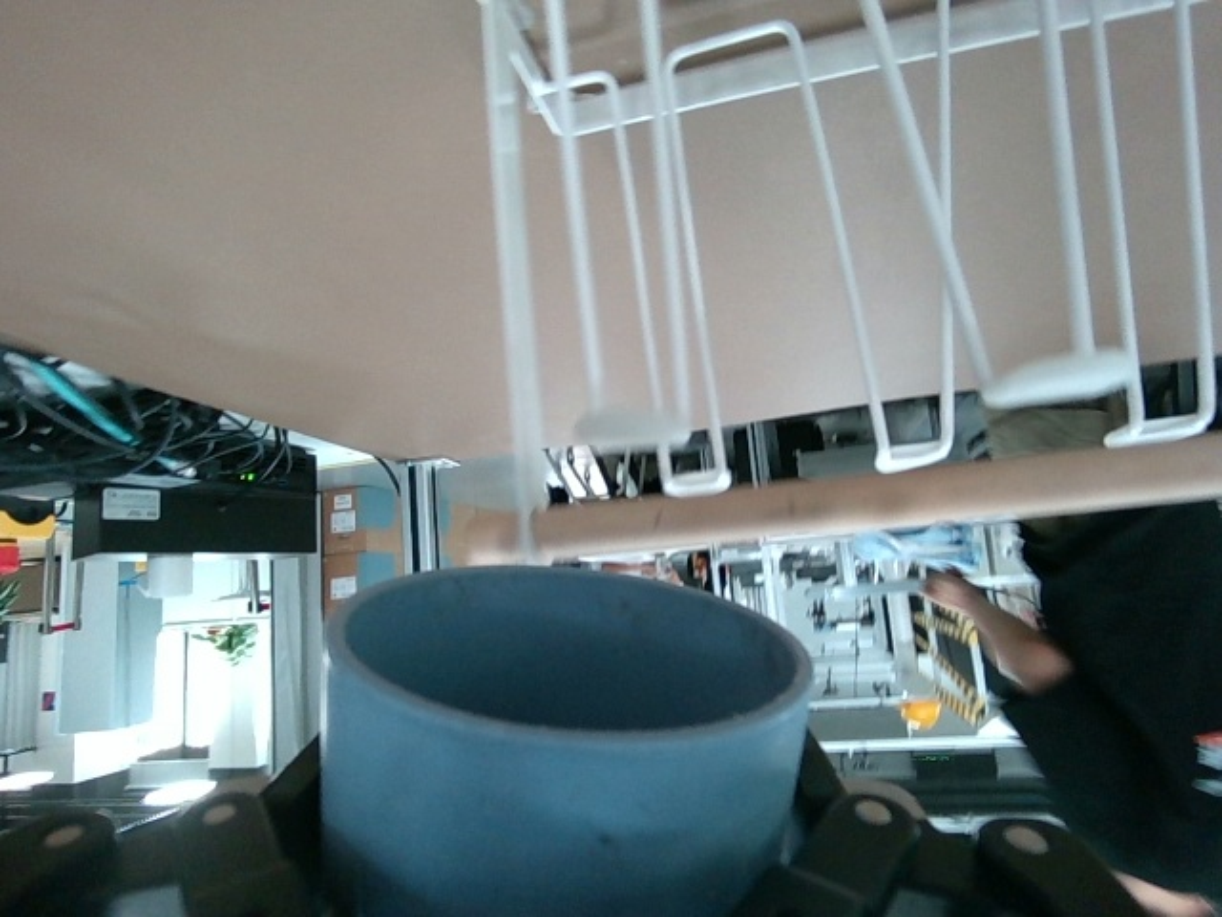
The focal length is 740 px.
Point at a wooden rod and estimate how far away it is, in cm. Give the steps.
Position in the image: (860, 509)
Edge pixels: (876, 474), (882, 527)
Size in pixels = √((882 − 876)² + (527 − 474)²) = 53 px
Physical size ≈ 1.3 cm
Distance from the camera = focal length × physical size / size in pixels = 740 × 1.3 / 53 = 18.2 cm
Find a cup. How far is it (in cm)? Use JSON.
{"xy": [566, 746], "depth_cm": 8.1}
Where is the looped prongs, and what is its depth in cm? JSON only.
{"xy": [833, 199], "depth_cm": 36.8}
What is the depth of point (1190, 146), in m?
0.345
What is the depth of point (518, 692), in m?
0.145
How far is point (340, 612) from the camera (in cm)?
11.2
